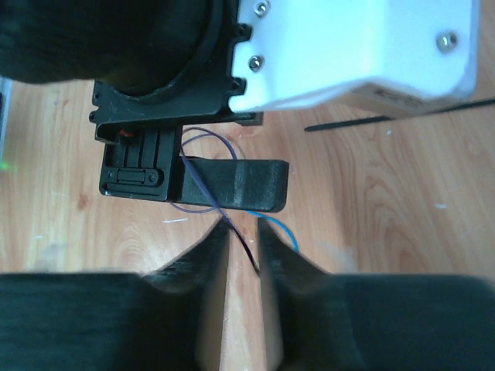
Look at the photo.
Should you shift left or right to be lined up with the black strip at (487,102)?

Right.

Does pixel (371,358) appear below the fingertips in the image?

Yes.

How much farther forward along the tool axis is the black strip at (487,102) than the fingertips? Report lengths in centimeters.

Roughly 10.4 cm.

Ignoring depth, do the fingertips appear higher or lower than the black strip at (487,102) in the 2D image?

Lower.

